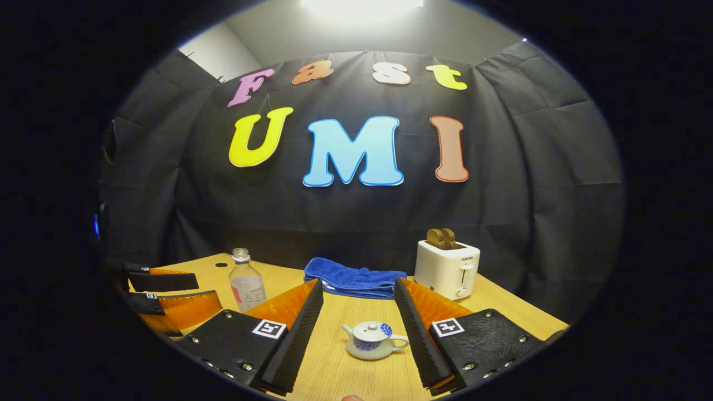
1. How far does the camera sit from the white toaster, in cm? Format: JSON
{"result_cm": 36.0}
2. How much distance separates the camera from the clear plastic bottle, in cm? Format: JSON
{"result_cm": 20.5}
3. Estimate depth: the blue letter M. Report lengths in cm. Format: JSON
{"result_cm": 61.8}
